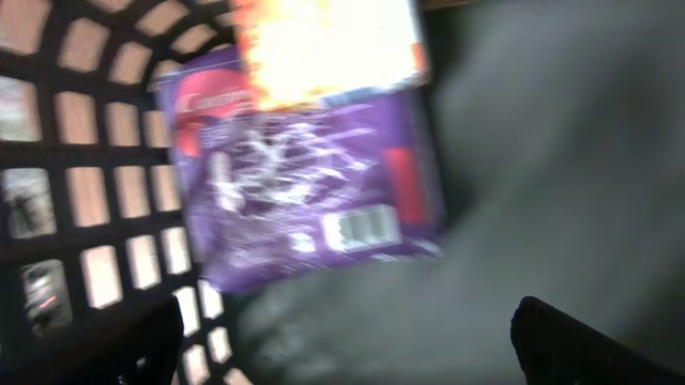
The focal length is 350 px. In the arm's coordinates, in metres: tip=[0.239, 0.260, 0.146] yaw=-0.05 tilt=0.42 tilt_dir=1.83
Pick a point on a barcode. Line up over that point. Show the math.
Barcode: pixel (362, 229)
Spot straight below the gripper: (364, 251)
Error right in the picture ≈ -0.002 m
Error up in the picture ≈ 0.011 m
Picture right, in the arm's axes = (cos(yaw), sin(yaw)) = (cos(-0.05), sin(-0.05)) = (0.999, -0.050)
Picture up, in the arm's axes = (-sin(yaw), cos(yaw)) = (0.050, 0.999)
Move = error right × picture right + error up × picture up = -0.002 × (0.999, -0.050) + 0.011 × (0.050, 0.999) = (-0.001, 0.011) m
Target = tip + move = (0.239, 0.260) + (-0.001, 0.011) = (0.238, 0.271) m
Distance to move = √((-0.001)² + 0.011²) = 0.011 m
Lined up before moving (within 0.02 m)? 0.011 < 0.02, so yes
